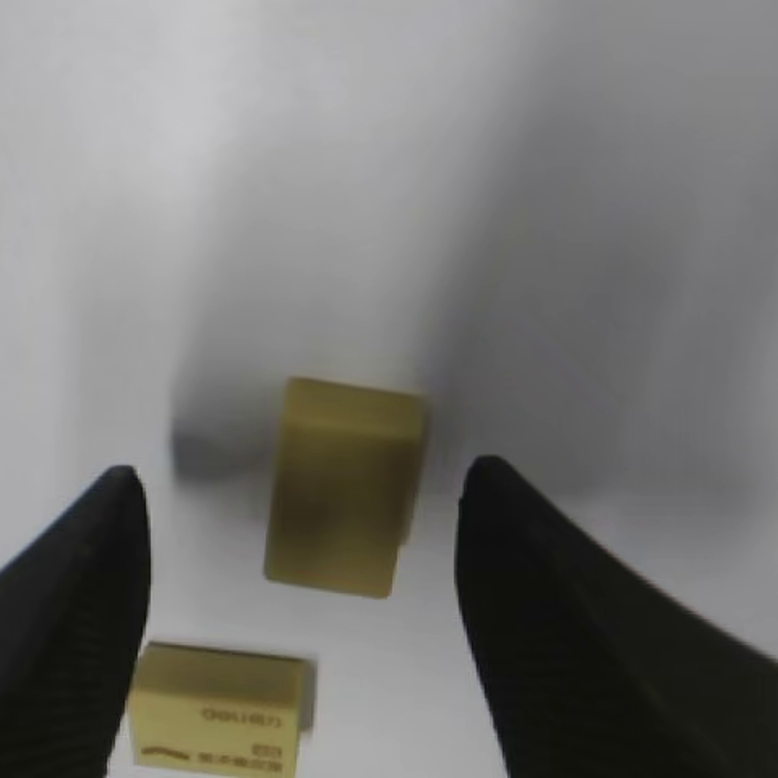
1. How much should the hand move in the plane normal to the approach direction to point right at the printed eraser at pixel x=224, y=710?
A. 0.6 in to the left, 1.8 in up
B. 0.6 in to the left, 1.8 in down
B
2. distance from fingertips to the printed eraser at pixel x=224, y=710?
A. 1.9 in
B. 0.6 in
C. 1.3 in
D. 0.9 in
A
